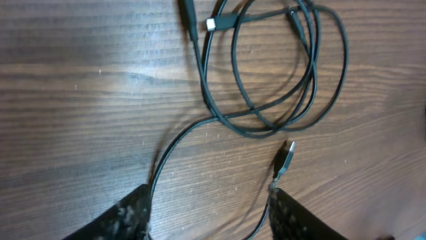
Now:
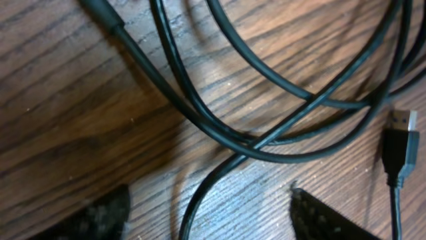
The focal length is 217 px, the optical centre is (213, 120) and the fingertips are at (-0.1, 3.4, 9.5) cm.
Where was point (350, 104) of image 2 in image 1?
[269, 123]
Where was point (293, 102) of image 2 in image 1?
[244, 108]
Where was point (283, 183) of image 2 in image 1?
[223, 151]
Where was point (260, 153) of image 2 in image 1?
[226, 120]
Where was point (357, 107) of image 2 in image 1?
[270, 126]
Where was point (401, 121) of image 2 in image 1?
[288, 145]
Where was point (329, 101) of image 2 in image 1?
[260, 115]
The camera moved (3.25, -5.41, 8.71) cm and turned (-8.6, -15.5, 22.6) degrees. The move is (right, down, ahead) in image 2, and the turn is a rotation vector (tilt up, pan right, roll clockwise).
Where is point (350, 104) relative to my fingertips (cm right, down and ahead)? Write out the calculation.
Match in image 1: (269, 123)
Lens distortion: small
With the camera's turn undone = (269, 123) rotated by (8.6, 15.5, -22.6) degrees = (328, 52)
Shift in y = 52 - 104 = -52 px
Pixels from centre = 52 - 120 = -68 px
Depth = (focal length · move down - pixels from centre · move ahead) / shift = (217 · (-5.41) - (-68) · 8.71) / (-52) = (-1173.97 - (-592.28)) / (-52) = -581.69 / (-52) = 11.2 cm
Right of the camera = (x - centre x) · depth / focal length = (350 - 213) · 11.2 / 217 = 7.1 cm
Down from the camera = (y - centre y) · depth / focal length = (104 - 120) · 11.2 / 217 = -0.8 cm
From the fingertips = (right, down, depth) - fingertips = (7.1, -0.8, 11.2) - (-0.1, 3.4, 9.5) = (7.2, -4.2, 1.7) cm
Is that point where the fingertips would close? no
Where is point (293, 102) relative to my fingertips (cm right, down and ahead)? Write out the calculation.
Match in image 1: (244, 108)
Lens distortion: small
With the camera's turn undone = (244, 108) rotated by (8.6, 15.5, -22.6) degrees = (293, 49)
Shift in y = 49 - 102 = -53 px
Pixels from centre = 49 - 120 = -71 px
Depth = (focal length · move down - pixels from centre · move ahead) / shift = (217 · (-5.41) - (-71) · 8.71) / (-53) = (-1173.97 - (-618.41)) / (-53) = -555.56 / (-53) = 10.5 cm
Right of the camera = (x - centre x) · depth / focal length = (293 - 213) · 10.5 / 217 = 3.9 cm
Down from the camera = (y - centre y) · depth / focal length = (102 - 120) · 10.5 / 217 = -0.9 cm
From the fingertips = (right, down, depth) - fingertips = (3.9, -0.9, 10.5) - (-0.1, 3.4, 9.5) = (4.0, -4.3, 1.0) cm
Is that point where the fingertips would close? no
